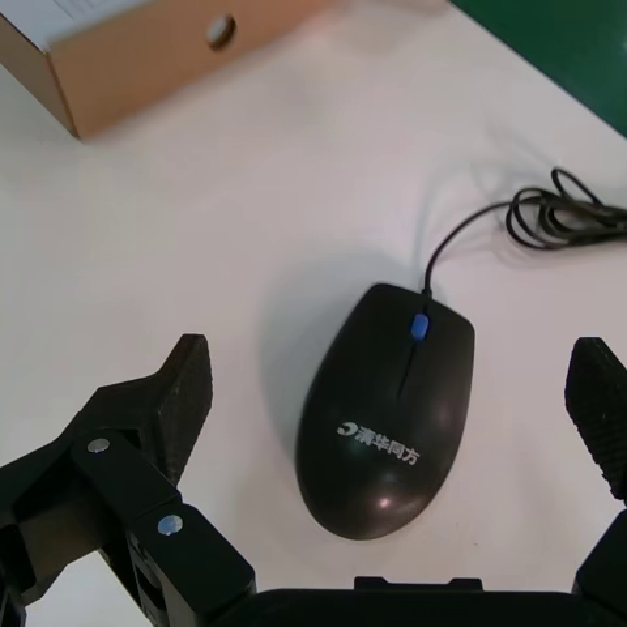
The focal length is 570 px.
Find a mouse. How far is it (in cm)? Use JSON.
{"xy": [388, 399], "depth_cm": 20.1}
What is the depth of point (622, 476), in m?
0.119
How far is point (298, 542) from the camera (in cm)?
20.1
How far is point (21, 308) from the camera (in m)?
0.215
